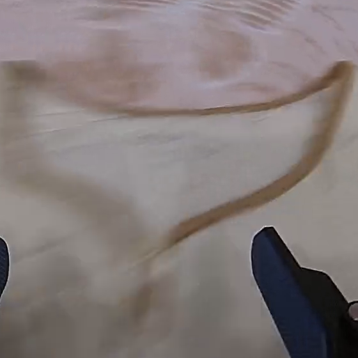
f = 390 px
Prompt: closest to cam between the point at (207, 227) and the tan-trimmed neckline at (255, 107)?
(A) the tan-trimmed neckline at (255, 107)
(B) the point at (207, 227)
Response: (B) the point at (207, 227)

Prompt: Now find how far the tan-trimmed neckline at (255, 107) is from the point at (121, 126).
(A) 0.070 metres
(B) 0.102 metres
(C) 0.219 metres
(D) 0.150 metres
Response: (A) 0.070 metres

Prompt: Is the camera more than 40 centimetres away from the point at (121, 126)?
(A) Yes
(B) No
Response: (B) No

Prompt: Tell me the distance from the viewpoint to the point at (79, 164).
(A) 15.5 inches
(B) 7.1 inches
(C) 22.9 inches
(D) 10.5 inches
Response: (B) 7.1 inches

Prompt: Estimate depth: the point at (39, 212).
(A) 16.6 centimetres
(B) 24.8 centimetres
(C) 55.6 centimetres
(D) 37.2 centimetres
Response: (A) 16.6 centimetres

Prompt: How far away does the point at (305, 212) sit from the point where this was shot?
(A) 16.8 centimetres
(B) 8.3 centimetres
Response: (A) 16.8 centimetres

